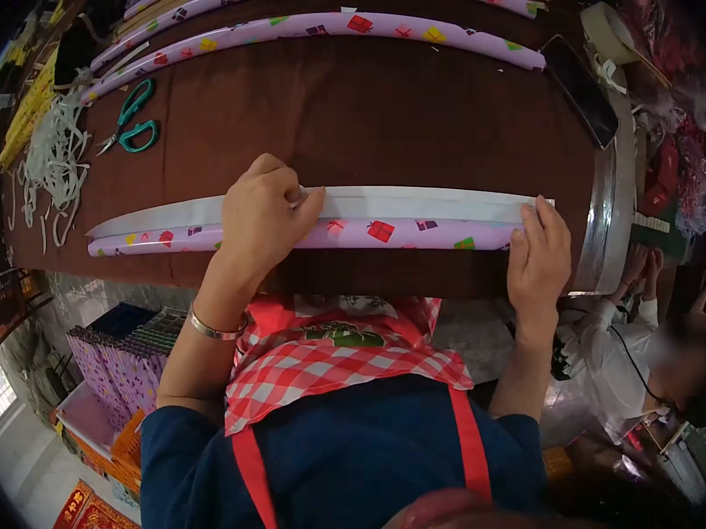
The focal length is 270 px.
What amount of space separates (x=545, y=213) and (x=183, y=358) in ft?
1.398

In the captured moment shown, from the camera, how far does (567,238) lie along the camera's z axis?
244 mm

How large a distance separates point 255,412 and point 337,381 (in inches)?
2.54

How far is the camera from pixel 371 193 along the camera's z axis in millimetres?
283

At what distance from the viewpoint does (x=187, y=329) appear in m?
0.232

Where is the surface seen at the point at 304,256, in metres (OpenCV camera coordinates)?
(-0.071, -0.012, 0.396)

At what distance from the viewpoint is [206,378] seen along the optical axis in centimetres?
23.8

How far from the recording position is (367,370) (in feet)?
0.613

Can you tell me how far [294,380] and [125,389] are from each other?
127.7 centimetres

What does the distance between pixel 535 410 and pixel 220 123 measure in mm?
565

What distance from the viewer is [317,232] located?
0.879ft

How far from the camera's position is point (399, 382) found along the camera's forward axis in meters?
0.178

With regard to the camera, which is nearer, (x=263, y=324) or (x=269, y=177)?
(x=269, y=177)

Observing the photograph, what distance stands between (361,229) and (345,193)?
0.150 feet

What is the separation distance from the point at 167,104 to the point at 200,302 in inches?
10.91

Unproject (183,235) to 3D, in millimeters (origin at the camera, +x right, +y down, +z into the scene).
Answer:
(-204, -36, 279)

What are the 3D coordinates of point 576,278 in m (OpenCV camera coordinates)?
(0.321, 0.019, 0.291)

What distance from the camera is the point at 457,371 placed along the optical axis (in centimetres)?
22.4

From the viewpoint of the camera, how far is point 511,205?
278 millimetres
